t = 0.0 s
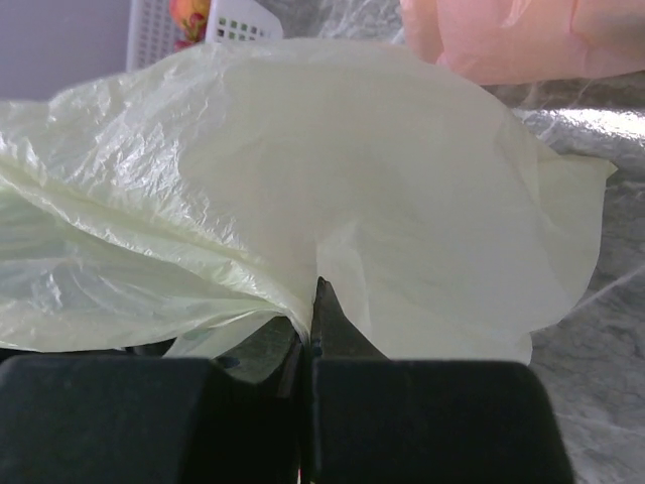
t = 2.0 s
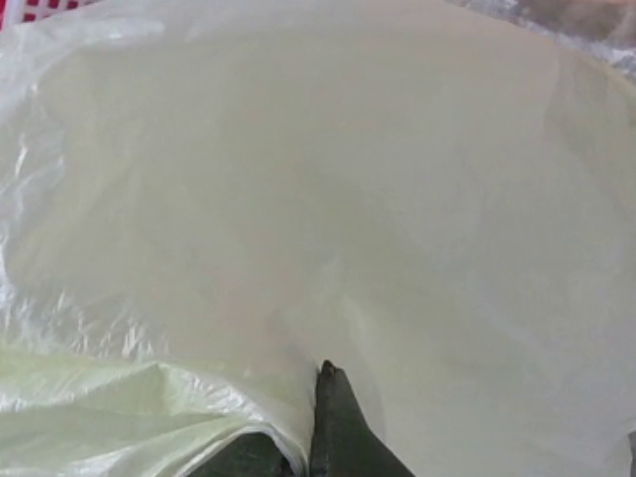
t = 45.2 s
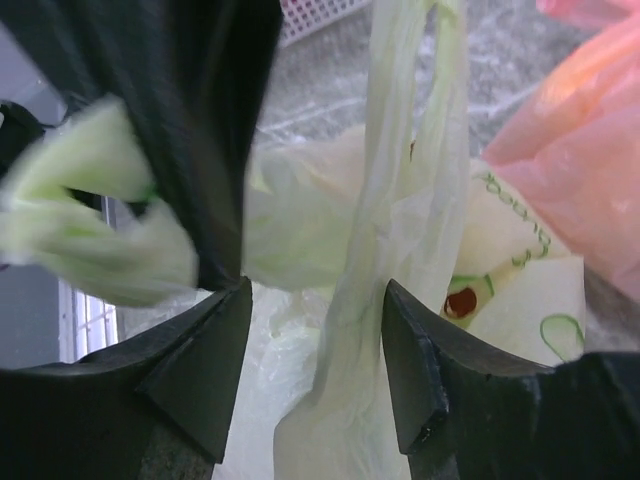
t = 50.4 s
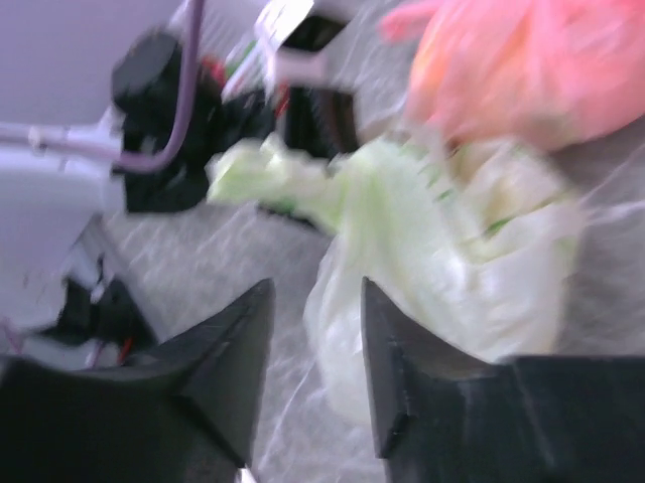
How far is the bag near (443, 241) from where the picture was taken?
24 centimetres
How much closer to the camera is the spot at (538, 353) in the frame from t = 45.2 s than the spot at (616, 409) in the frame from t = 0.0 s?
5 centimetres
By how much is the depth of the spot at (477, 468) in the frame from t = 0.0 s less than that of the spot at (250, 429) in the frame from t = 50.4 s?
8 centimetres
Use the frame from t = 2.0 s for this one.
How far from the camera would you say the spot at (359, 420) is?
11 centimetres
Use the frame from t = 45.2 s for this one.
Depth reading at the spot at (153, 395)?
7 centimetres
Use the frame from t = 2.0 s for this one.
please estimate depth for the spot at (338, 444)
10 centimetres
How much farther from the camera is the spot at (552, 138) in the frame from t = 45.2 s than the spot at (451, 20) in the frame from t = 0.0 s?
5 centimetres
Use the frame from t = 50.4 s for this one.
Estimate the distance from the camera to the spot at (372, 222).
25 centimetres
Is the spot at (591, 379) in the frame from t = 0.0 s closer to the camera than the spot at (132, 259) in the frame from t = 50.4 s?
Yes
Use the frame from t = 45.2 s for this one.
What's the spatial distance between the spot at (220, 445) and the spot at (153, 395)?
5 centimetres
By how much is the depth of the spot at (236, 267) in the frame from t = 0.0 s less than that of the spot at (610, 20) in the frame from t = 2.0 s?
13 centimetres
